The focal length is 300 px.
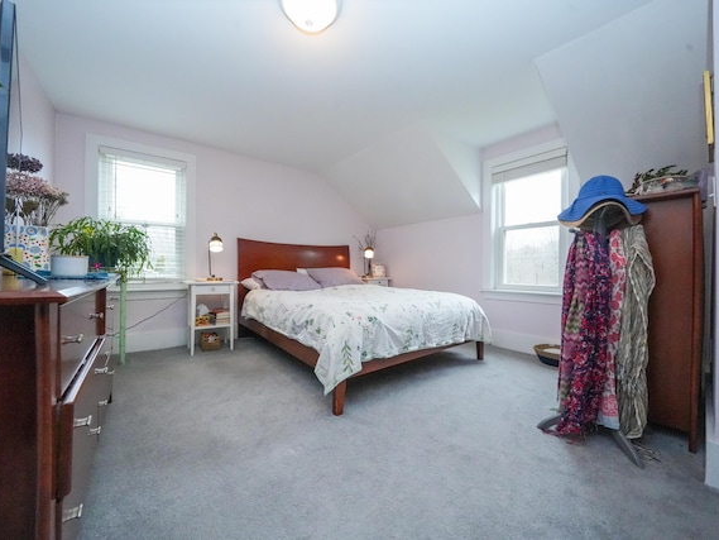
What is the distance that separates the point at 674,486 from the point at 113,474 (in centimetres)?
245

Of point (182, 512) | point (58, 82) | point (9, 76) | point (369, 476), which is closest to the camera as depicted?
point (9, 76)

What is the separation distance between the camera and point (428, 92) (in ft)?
8.53

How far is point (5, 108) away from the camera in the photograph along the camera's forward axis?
92cm

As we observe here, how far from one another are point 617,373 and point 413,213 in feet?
10.4

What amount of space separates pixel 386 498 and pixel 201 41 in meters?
2.81

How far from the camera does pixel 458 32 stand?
192 cm

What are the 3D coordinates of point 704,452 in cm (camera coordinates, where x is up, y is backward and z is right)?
(-93, -156, 177)

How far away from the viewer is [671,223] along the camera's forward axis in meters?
1.65

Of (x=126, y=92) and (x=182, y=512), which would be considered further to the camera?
(x=126, y=92)

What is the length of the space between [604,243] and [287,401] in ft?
7.19

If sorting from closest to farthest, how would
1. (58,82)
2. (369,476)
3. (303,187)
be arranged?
(369,476), (58,82), (303,187)

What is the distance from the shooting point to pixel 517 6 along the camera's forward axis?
175 cm

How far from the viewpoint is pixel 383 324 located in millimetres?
2200

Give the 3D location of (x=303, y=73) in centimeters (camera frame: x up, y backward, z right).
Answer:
(150, -232, -43)

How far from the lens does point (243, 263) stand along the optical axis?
3.88 meters

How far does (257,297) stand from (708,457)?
3.33 metres

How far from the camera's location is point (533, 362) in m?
2.99

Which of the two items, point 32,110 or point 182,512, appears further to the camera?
point 32,110

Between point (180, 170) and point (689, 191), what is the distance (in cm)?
434

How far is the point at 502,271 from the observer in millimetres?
3685

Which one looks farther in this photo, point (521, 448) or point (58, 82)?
point (58, 82)

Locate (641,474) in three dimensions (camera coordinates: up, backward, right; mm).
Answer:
(-934, -1389, 1286)
